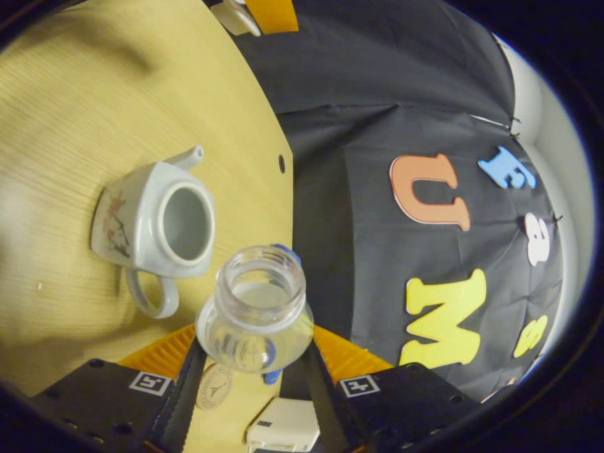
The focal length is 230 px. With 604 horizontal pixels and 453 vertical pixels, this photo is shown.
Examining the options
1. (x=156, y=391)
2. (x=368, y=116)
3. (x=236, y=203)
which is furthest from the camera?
(x=368, y=116)

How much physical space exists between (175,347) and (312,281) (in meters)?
0.556

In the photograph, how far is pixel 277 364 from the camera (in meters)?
0.095

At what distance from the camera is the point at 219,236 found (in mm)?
229

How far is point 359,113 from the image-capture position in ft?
2.533

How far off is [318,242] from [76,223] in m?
0.607

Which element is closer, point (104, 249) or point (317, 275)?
point (104, 249)

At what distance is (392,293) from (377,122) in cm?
65.8

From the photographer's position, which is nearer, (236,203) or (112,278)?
(112,278)

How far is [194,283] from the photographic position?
18.1 centimetres

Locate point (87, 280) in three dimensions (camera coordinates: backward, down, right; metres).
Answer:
(-0.080, 0.031, -0.114)

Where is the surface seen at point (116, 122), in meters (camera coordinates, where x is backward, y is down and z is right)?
(-0.099, -0.083, -0.113)

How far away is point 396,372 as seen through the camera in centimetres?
6.7

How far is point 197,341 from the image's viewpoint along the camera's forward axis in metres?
0.098

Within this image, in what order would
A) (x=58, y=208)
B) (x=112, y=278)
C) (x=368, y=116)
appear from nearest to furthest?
(x=58, y=208), (x=112, y=278), (x=368, y=116)

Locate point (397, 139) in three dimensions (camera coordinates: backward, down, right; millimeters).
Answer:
(-726, -351, 355)

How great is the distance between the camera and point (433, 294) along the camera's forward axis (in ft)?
1.770

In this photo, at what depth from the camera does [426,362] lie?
1.479 feet

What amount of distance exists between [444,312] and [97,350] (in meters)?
0.703

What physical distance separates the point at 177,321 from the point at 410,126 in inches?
36.60

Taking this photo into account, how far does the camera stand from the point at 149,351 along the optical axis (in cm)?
7.4

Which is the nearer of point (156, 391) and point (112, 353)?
point (156, 391)

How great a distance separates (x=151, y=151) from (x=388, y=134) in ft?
2.623
